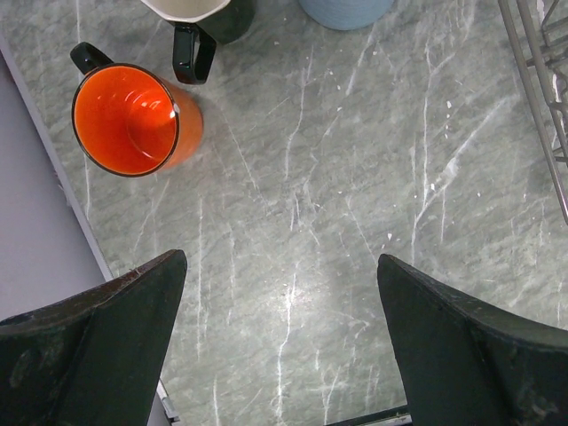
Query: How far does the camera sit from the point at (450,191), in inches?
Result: 14.2
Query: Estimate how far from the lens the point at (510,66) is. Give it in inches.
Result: 13.1
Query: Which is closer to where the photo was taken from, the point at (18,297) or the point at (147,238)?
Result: point at (18,297)
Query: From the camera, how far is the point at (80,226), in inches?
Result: 16.4
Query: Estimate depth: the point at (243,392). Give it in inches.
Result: 16.6
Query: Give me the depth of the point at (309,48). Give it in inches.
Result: 13.3
